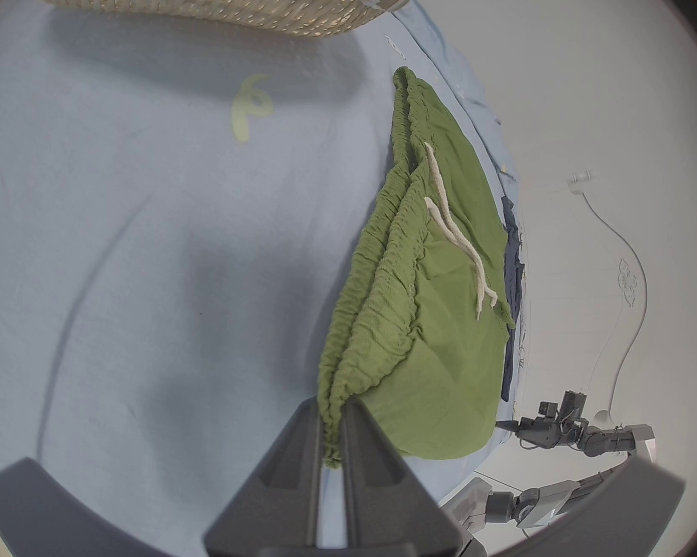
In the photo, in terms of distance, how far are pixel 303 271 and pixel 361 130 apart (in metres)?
0.122

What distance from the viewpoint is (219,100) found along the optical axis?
0.078 meters

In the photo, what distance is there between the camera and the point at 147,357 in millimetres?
54

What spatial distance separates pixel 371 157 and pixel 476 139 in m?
0.609

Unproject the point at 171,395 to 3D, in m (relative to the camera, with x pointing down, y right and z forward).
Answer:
(0.042, -0.063, 0.057)

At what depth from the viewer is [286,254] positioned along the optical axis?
0.099 meters

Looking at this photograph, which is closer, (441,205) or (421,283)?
(421,283)

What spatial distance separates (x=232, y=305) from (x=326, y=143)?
10.9 cm

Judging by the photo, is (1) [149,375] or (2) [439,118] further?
(2) [439,118]

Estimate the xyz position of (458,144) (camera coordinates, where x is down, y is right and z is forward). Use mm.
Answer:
(-150, 125, 213)

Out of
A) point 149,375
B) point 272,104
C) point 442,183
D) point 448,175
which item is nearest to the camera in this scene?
point 149,375

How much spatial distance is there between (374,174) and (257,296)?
121 millimetres

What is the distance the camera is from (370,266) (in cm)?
11.2

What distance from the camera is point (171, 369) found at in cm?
5.9

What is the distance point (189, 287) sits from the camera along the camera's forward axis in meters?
0.068

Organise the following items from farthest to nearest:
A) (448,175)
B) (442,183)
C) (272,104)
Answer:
(448,175) > (442,183) > (272,104)

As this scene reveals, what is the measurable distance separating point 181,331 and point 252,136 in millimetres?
93

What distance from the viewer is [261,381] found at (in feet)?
0.272

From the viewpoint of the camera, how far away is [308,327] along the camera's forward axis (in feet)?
0.341

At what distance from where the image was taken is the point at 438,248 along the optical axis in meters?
0.149

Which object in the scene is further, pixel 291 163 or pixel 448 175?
pixel 448 175

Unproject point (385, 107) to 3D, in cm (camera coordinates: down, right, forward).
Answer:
(-16.6, 3.9, 18.1)

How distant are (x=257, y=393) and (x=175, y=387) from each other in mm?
34
